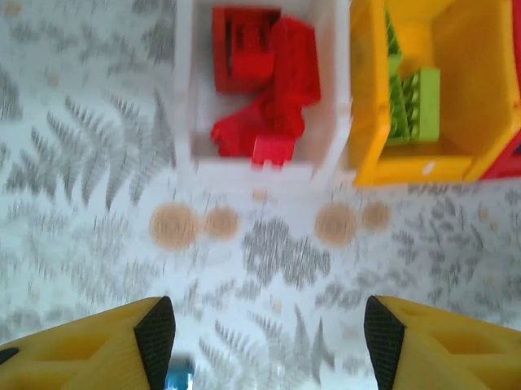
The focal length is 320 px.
Operator: To protect a centred gripper from the green brick seen at 422,85, on which side should a bumper pad go, left or right?
Robot: Right.
Operator: Sorting detections by x ascending, would the yellow bin seen at 458,36 come before or after an object sitting exactly at the image centre?
Robot: After.
